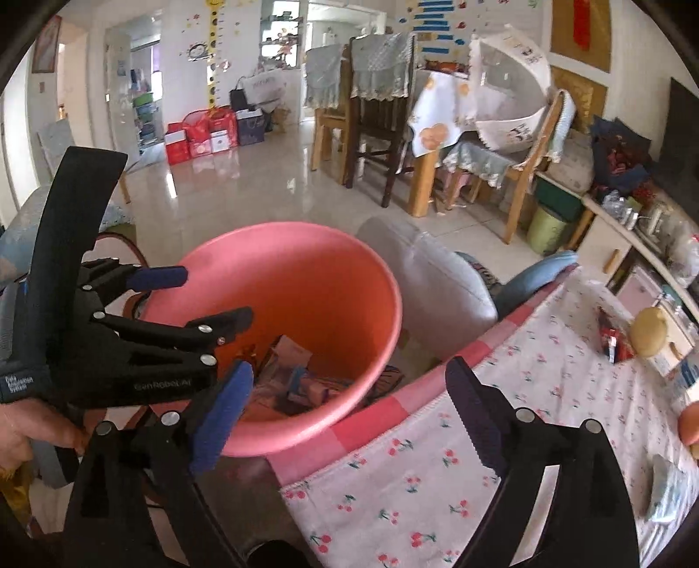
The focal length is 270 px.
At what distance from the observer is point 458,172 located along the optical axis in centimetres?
134.8

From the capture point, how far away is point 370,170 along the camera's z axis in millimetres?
1869

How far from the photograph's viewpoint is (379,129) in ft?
3.97

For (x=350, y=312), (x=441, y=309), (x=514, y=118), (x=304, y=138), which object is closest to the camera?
(x=350, y=312)

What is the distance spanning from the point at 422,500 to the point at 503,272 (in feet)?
3.88

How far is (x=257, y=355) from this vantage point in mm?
344

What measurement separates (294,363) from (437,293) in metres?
0.20

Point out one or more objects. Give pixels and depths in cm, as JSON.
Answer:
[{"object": "table", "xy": [437, 459], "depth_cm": 16.1}, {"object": "bin", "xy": [305, 284], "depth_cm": 30.2}]

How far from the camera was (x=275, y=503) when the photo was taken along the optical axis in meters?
0.15

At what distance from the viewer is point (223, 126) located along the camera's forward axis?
2.12 metres

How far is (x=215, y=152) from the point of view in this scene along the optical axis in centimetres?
224.0

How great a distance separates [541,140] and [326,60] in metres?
1.22

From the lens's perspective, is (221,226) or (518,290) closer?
(518,290)

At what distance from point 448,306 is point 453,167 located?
1.29 meters

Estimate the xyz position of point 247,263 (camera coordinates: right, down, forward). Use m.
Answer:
(-0.112, -0.028, 0.276)

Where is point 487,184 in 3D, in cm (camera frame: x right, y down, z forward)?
(94.6, -73.1, 160.7)

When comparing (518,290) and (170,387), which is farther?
(518,290)

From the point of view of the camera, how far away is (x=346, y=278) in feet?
0.88
